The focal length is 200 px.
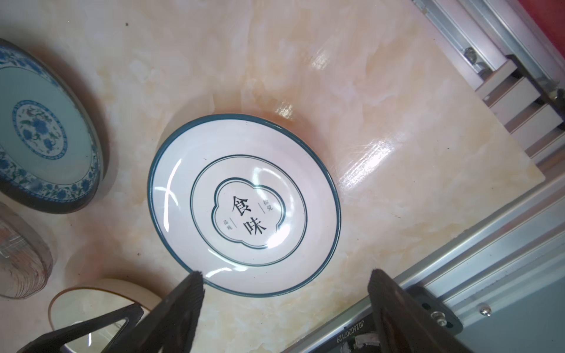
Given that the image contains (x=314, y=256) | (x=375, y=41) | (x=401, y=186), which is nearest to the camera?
(x=375, y=41)

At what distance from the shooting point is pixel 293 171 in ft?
0.571

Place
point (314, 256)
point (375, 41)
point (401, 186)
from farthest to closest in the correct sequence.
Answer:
point (314, 256), point (401, 186), point (375, 41)

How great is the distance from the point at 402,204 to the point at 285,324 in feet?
0.666

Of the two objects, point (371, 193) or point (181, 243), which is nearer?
point (371, 193)

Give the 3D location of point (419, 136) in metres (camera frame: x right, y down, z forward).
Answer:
(0.107, -0.024, 0.158)

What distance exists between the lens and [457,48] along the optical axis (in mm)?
140

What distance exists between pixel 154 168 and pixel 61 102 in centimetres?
10.1

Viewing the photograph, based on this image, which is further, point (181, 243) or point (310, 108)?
point (181, 243)

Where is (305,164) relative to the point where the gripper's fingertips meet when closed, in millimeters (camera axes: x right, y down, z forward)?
(18, -54, 69)

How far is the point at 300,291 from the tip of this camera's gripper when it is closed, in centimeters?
16.1

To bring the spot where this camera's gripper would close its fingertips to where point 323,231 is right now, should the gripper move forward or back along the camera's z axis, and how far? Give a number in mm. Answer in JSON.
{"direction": "forward", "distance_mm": 91}

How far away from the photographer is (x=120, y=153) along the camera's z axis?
0.194m

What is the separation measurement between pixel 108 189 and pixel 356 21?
277 mm

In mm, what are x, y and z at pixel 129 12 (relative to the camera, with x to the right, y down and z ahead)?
(-120, -112, 151)

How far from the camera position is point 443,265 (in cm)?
19.5

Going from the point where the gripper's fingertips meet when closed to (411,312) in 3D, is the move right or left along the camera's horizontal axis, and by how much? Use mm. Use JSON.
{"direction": "right", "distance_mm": 44}

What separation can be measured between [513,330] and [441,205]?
166mm

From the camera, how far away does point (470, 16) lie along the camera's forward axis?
0.138 meters

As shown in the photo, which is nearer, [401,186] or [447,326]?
[401,186]

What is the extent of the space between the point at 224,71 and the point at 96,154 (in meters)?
0.144

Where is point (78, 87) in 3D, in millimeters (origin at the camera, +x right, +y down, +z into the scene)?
(-184, -68, 175)

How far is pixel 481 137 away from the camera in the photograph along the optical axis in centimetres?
15.4

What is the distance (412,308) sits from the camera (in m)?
0.069

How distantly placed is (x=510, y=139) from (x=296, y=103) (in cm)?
16.7

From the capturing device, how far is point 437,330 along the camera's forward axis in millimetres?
60

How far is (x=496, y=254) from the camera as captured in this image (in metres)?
0.184
